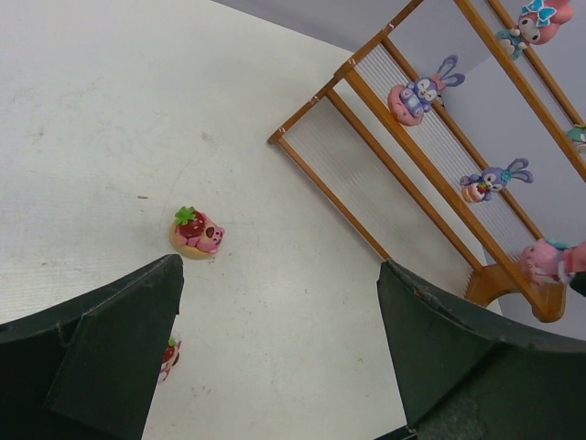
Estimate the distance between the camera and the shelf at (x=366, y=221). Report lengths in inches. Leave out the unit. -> 24.3
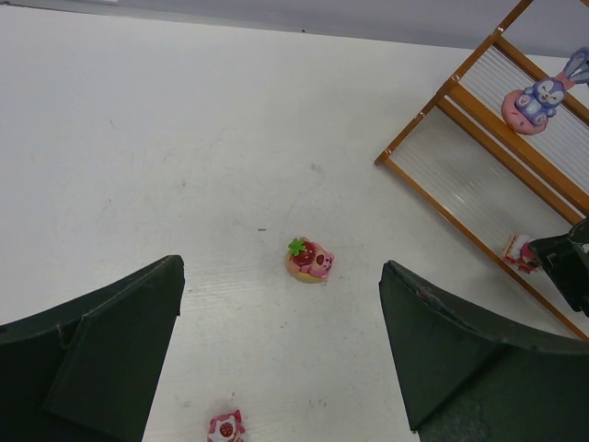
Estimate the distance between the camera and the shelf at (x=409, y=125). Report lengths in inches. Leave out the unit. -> 21.9
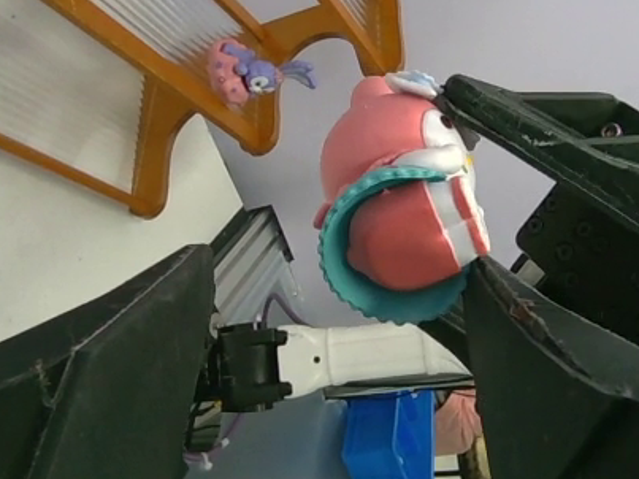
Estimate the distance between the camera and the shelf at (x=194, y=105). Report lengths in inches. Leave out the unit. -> 20.8
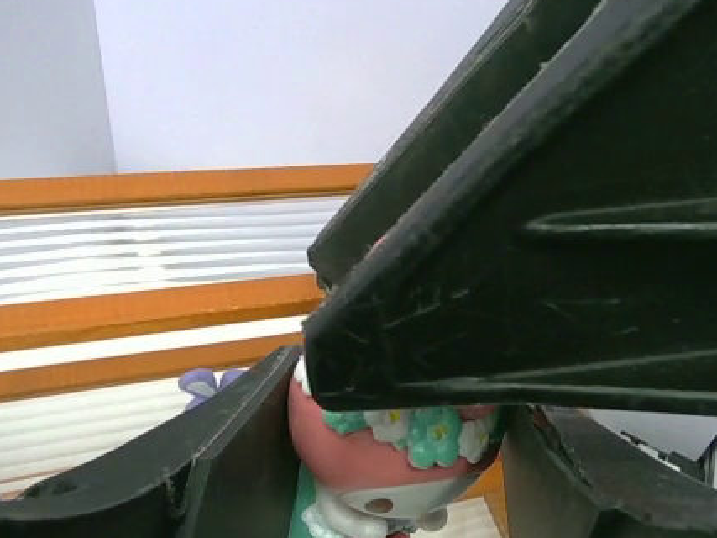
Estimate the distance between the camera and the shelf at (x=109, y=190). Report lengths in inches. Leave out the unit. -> 13.0
